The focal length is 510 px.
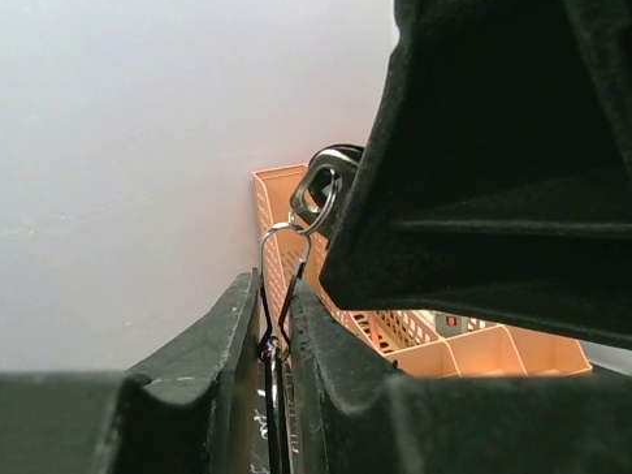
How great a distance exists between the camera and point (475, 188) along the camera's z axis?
0.095 meters

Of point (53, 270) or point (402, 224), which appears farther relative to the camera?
point (53, 270)

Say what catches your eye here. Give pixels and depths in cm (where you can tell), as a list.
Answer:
- keys (321, 188): 12.7 cm
- thin silvery wire keyring (265, 255)

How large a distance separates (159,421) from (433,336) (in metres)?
0.639

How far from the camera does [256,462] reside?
22.91 inches

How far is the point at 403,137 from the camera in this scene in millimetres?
89

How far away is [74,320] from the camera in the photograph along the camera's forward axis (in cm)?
61.6

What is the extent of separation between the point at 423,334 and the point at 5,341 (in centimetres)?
51.1

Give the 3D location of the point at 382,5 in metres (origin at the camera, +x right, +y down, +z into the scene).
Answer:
(0.110, -0.382, 0.842)

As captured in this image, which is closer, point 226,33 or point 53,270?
point 53,270

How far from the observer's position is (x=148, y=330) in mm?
686

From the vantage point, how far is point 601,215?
78 millimetres

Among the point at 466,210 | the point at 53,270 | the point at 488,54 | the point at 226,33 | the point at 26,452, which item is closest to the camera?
the point at 26,452

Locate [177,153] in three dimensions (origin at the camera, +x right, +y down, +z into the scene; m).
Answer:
(-0.187, -0.113, 0.676)

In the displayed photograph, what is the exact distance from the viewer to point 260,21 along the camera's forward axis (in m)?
0.717

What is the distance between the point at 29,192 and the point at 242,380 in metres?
0.566

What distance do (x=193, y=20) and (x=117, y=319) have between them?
406 mm

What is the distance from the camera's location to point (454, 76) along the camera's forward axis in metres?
0.080
